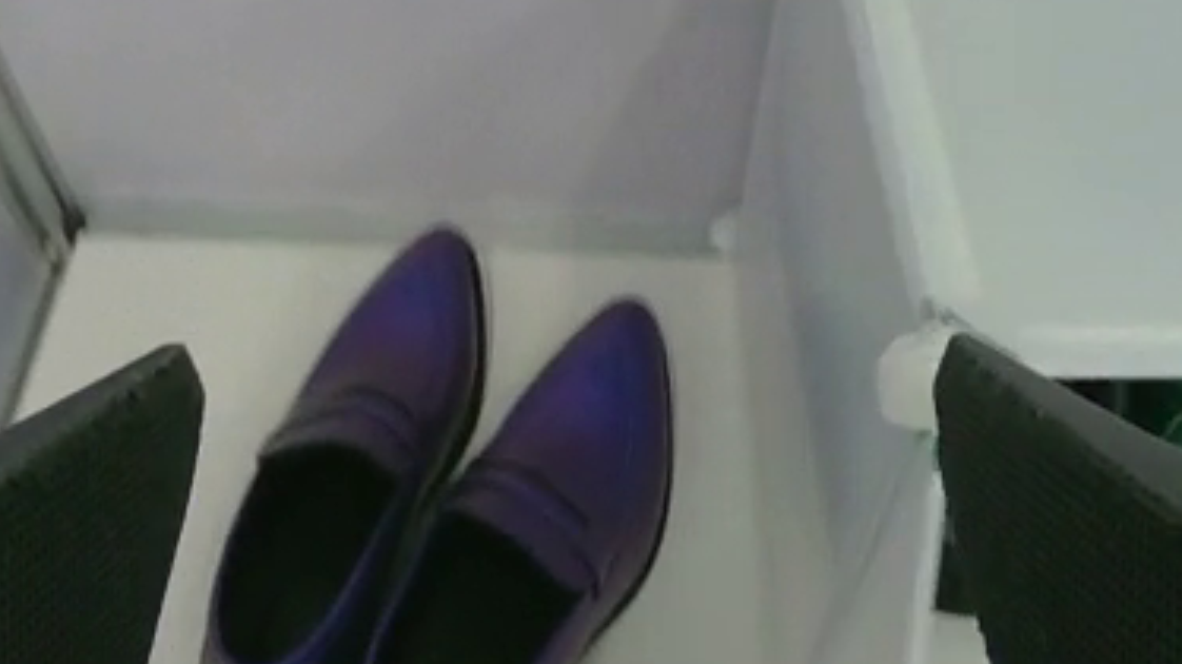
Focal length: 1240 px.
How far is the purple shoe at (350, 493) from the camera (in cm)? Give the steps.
Actual size: about 8.4 cm
Opposite edges: (260, 455), (414, 521)
Size in pixels = sqrt((414 - 260)^2 + (521 - 455)^2) = 168 px
Distance = focal length * actual size / size in pixels = 1240 * 8.4 / 168 = 62.0 cm
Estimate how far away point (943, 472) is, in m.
0.146
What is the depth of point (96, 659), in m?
0.117
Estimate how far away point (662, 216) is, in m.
0.783
